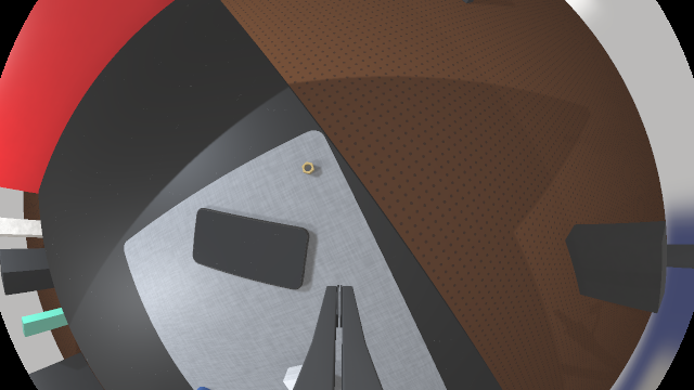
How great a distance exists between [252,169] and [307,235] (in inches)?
4.28

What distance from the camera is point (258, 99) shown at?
0.279 metres

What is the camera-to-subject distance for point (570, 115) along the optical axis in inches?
39.58

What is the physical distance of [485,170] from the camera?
94.7 centimetres

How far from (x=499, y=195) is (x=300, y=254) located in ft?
3.445

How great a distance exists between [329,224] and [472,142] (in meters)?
0.979

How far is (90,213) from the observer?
256 mm

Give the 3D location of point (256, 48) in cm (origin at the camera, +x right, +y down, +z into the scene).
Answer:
(-14.3, -23.3, 28.9)

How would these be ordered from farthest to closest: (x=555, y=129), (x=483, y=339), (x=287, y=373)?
(x=555, y=129) > (x=483, y=339) > (x=287, y=373)

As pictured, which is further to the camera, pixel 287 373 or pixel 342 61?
pixel 342 61

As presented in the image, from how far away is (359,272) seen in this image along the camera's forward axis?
25.6 centimetres

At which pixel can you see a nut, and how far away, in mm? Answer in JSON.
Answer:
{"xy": [308, 164], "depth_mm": 263}

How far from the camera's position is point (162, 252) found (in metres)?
0.254

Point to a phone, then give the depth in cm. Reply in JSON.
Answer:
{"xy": [251, 248], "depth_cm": 25.0}

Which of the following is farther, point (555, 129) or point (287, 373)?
point (555, 129)

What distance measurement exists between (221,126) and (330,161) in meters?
0.164

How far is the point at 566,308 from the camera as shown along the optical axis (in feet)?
2.839

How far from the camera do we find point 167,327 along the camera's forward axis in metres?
0.241

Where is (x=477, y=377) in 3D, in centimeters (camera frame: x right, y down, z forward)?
(20.9, 29.3, 23.8)
